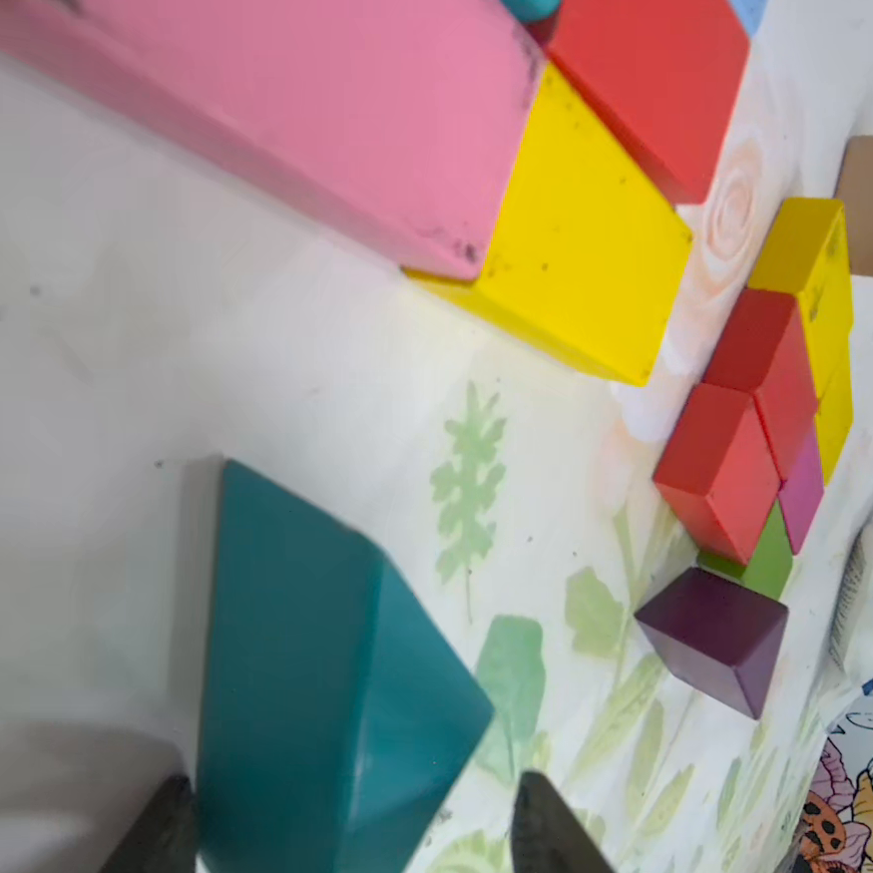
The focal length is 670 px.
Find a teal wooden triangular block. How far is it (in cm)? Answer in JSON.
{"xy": [324, 719], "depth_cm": 7.6}
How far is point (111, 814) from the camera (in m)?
0.086
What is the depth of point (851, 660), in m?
0.446
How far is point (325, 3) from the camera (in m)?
0.062
